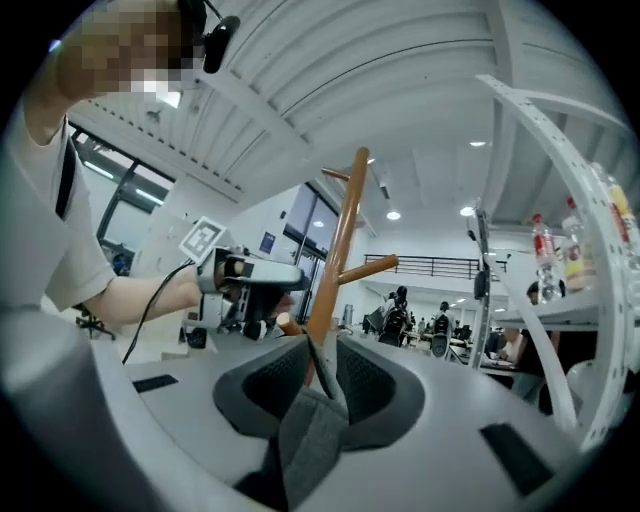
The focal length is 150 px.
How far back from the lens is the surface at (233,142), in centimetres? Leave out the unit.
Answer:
155.4
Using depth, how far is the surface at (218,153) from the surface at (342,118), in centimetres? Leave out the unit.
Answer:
190.9
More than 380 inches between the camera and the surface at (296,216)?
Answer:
no
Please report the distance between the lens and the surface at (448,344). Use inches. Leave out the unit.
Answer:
85.5
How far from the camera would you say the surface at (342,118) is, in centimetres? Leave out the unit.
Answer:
106.7
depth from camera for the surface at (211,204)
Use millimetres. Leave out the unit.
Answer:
2285
